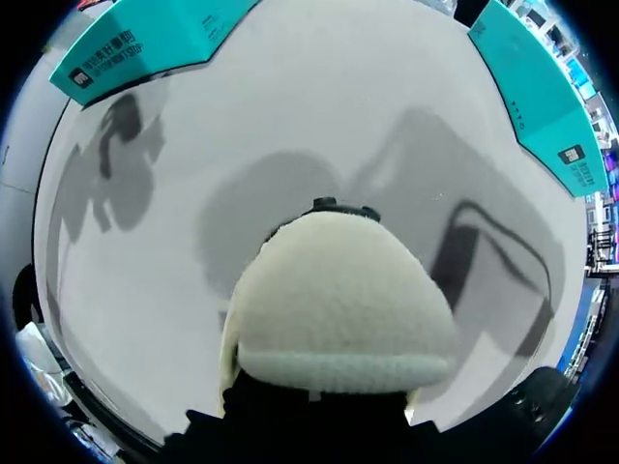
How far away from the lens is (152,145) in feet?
0.477

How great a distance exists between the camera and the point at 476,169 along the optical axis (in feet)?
0.499

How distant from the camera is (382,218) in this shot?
0.145 meters

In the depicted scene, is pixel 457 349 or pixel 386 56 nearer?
pixel 457 349

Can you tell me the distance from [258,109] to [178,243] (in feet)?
0.422

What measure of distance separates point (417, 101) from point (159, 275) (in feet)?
0.943

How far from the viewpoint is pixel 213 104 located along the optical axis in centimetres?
15.1

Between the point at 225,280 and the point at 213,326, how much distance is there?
0.138 ft

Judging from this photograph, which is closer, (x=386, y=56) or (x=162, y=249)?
(x=162, y=249)

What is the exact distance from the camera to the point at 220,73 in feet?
0.507

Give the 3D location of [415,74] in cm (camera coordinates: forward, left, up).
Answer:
(16.1, -11.1, 16.2)

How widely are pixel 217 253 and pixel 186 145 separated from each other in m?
0.100

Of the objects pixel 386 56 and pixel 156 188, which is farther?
pixel 386 56

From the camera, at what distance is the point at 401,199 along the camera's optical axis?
0.147m

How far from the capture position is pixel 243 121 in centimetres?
14.9

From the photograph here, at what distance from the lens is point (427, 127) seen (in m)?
0.154

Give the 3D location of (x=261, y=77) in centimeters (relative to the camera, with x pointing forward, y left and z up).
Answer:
(15.5, 5.0, 13.7)
